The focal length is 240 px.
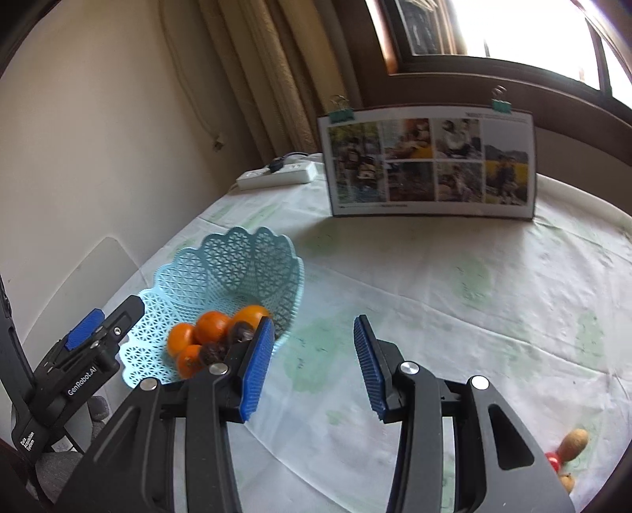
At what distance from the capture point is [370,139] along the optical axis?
27.0cm

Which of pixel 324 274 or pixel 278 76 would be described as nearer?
pixel 324 274

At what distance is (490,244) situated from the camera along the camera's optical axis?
0.723ft

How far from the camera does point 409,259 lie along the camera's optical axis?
0.244 meters

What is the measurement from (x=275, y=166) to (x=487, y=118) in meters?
0.397

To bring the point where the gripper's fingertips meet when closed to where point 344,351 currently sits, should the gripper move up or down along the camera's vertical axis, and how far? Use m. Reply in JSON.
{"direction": "down", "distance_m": 0.039}

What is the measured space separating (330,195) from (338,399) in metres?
0.256

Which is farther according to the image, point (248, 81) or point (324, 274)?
point (248, 81)

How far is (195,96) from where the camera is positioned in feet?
1.971

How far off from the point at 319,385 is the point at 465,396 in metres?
0.132

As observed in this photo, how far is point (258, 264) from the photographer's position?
0.885ft

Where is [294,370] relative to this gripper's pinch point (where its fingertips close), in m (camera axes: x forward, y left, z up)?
(0.059, 0.018, -0.056)

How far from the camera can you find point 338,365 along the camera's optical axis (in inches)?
7.16

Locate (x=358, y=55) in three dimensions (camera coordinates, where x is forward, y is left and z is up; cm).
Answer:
(52.7, -13.4, 61.7)

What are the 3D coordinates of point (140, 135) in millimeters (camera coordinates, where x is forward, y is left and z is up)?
(527, 531, 382)

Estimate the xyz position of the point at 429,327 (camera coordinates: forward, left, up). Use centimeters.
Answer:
(18.1, -9.7, -5.6)

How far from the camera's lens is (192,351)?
0.184m

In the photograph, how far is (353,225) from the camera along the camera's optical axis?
314 millimetres

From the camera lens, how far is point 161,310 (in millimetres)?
251

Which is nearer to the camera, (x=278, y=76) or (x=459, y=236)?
(x=459, y=236)

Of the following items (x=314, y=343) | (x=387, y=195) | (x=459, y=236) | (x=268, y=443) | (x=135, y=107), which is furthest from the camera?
(x=135, y=107)

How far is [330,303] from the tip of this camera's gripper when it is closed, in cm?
10.3

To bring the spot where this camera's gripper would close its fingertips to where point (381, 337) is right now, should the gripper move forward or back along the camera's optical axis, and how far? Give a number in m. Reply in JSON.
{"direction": "forward", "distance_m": 0.060}

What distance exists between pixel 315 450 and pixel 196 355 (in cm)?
12.4

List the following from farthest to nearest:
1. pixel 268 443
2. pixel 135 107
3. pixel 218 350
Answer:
pixel 135 107, pixel 218 350, pixel 268 443

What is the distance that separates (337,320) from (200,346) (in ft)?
0.426

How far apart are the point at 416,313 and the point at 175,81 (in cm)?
89.2
